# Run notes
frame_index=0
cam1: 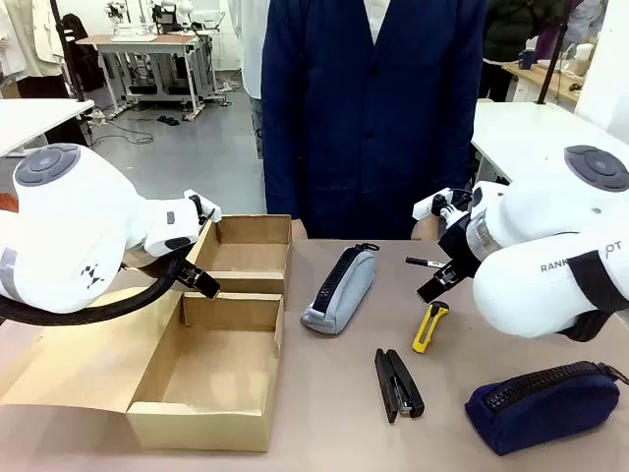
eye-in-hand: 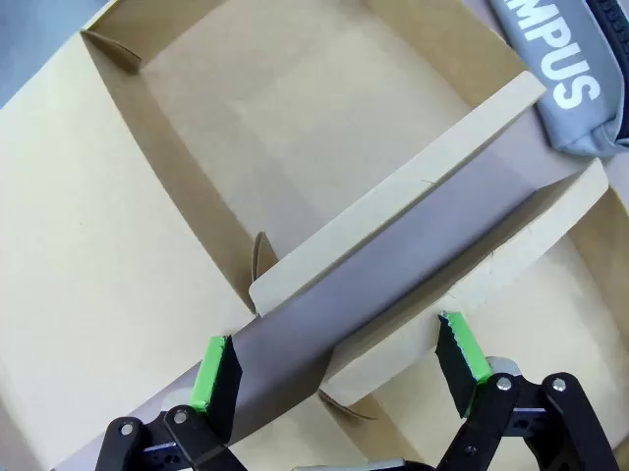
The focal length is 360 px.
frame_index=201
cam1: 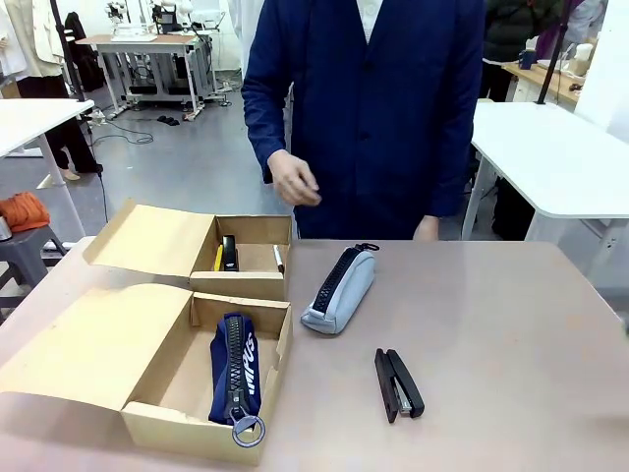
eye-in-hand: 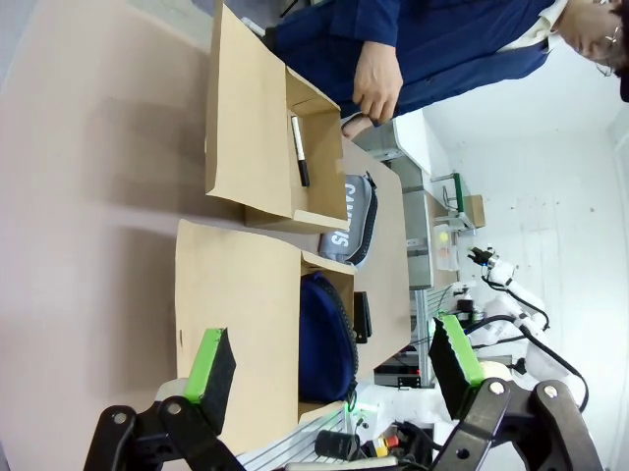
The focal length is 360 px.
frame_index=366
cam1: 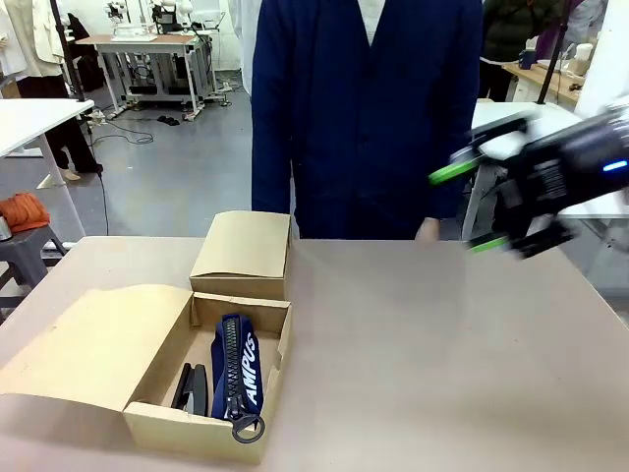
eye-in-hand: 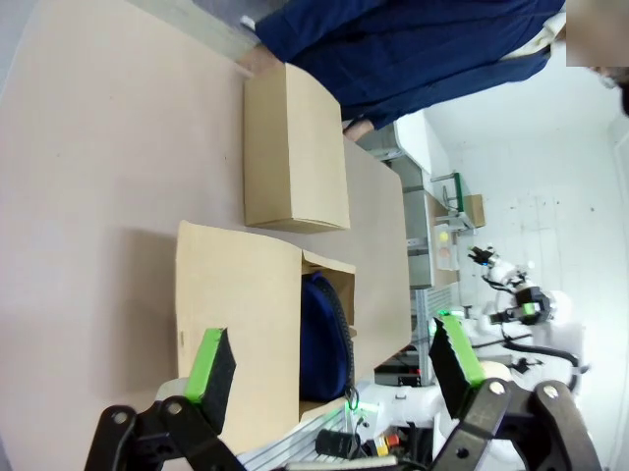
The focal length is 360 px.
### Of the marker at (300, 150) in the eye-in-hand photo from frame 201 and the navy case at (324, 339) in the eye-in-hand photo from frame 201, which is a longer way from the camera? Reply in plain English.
It's the marker.

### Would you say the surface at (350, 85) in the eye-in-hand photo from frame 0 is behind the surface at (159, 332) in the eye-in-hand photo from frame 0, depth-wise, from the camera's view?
yes

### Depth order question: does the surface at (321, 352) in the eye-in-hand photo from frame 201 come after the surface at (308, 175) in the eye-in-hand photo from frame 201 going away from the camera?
no

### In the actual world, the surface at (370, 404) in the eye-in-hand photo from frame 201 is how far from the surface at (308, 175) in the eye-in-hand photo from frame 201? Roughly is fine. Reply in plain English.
Roughly 741 mm in a straight line.

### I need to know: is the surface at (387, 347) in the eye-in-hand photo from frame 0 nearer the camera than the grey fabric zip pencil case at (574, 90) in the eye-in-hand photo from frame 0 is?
yes

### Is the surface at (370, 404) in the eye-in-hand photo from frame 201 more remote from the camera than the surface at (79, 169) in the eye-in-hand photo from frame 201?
yes

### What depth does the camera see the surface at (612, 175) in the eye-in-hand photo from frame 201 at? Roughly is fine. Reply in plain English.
It's roughly 2511 mm from the lens.

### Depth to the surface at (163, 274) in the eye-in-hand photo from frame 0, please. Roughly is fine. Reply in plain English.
Depth: 160 mm.

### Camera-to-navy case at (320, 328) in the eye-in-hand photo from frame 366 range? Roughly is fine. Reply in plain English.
Its depth is about 555 mm.

